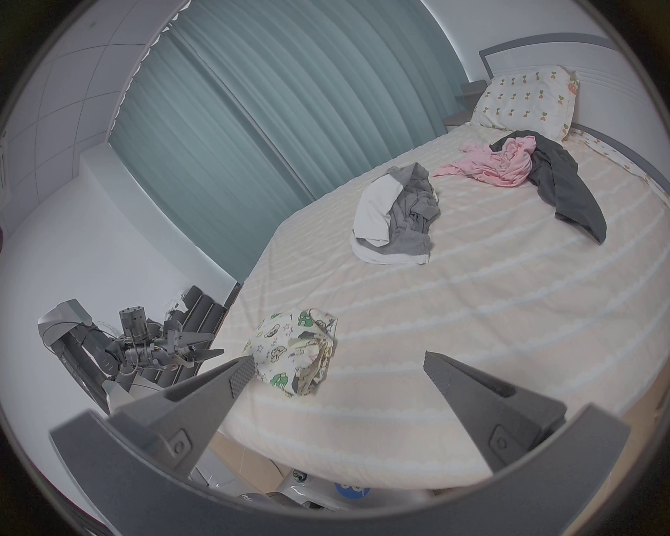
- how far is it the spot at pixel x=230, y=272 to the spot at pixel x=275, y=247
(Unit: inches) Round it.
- Approximately 63 inches.
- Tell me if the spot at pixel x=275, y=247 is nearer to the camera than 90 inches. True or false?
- True.
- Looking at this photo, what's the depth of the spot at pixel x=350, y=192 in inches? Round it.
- Approximately 41 inches.
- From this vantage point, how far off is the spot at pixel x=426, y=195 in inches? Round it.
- Approximately 18 inches.
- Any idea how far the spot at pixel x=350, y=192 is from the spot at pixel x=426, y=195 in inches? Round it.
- Approximately 25 inches.
